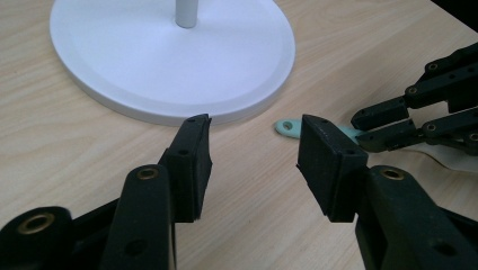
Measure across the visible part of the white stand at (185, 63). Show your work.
True size ≈ 18.1 cm
Opposite edges: (63, 63), (292, 63)
Size in the image = 292 − 63 = 229 px
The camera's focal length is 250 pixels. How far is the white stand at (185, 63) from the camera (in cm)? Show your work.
Distance from the camera = focal length × true size / size in the image = 250 × 18.1 / 229 = 19.8 cm
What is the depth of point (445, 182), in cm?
20.7
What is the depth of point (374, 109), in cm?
19.3
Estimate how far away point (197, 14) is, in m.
0.230
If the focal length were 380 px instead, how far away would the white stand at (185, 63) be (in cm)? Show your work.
Distance from the camera = focal length × true size / size in the image = 380 × 18.1 / 229 = 30.0 cm
